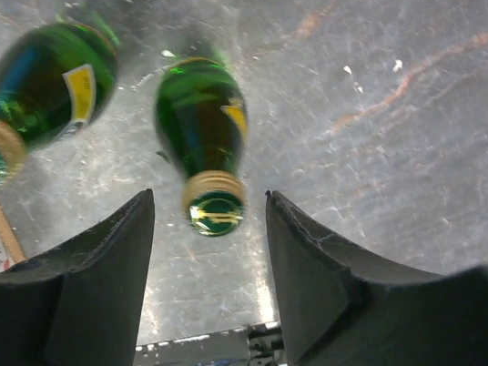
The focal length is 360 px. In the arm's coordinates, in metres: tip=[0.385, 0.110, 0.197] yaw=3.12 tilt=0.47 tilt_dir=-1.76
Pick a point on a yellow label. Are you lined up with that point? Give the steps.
Yellow label: at (235, 111)
Going straight down, the gripper lands at: (209, 203)
Gap right in the picture: about 0.022 m
Gap up in the picture: about 0.015 m
Picture right, in the arm's axes = (cos(yaw), sin(yaw)) = (cos(3.12), sin(3.12)) = (-1.000, 0.022)
Picture up, in the arm's axes = (-sin(yaw), cos(yaw)) = (-0.022, -1.000)
Move = gap right * picture right + gap up * picture up = 0.022 * (-1.000, 0.022) + 0.015 * (-0.022, -1.000) = (-0.022, -0.015) m
New position = tip + move = (0.385, 0.110) + (-0.022, -0.015) = (0.363, 0.095) m
Distance to move = sqrt((-0.022)^2 + (-0.015)^2) = 0.027 m
Lined up (within 0.02 m)? 0.027 >= 0.02, so no
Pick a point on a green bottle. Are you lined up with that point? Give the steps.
Green bottle: at (200, 107)
Going straight down, the gripper lands at: (209, 203)
Gap right in the picture: about 0.001 m
Gap up in the picture: about 0.020 m
Picture right, in the arm's axes = (cos(yaw), sin(yaw)) = (cos(3.12), sin(3.12)) = (-1.000, 0.022)
Picture up, in the arm's axes = (-sin(yaw), cos(yaw)) = (-0.022, -1.000)
Move = gap right * picture right + gap up * picture up = 0.001 * (-1.000, 0.022) + 0.020 * (-0.022, -1.000) = (-0.001, -0.020) m
New position = tip + move = (0.385, 0.110) + (-0.001, -0.020) = (0.384, 0.090) m
Distance to move = sqrt((-0.001)^2 + (-0.020)^2) = 0.02002 m
Lined up (within 0.02 m)? 0.02002 >= 0.02, so no
